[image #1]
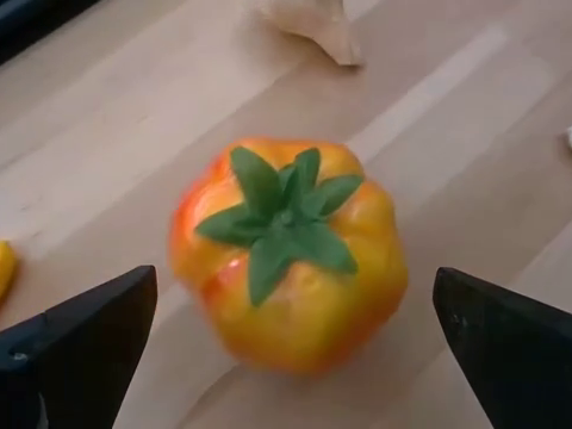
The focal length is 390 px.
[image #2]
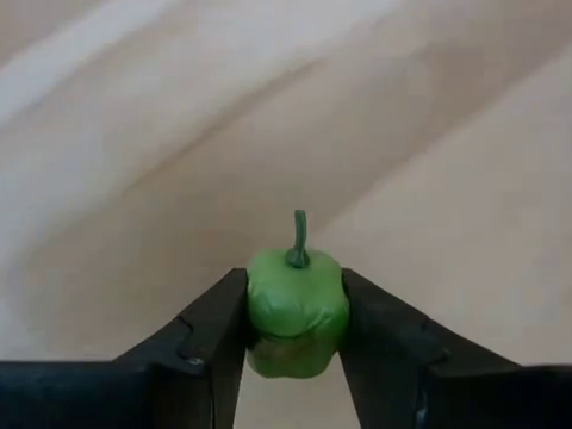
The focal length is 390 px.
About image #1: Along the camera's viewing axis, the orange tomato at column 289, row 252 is 105 mm out.
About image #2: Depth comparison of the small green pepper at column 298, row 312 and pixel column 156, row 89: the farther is pixel column 156, row 89.
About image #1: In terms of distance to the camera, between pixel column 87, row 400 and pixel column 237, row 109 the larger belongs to pixel column 237, row 109.
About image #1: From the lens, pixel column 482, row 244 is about 175 mm away.
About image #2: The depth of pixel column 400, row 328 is 70 mm.
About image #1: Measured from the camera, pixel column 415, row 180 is 180 mm away.
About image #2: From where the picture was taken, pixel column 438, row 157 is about 141 mm away.
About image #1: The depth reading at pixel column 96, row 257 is 162 mm.
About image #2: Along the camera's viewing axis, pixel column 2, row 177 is 102 mm out.
